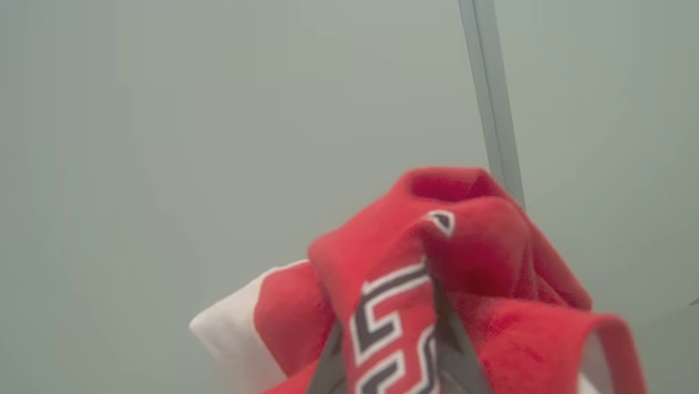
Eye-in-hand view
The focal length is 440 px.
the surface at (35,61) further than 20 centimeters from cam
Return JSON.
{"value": true}
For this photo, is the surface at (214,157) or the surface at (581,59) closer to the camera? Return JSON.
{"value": "surface at (214,157)"}
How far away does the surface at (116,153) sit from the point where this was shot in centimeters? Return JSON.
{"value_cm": 47.3}
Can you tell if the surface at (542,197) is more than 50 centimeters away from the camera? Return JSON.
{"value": true}
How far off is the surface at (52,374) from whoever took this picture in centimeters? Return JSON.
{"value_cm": 46.1}
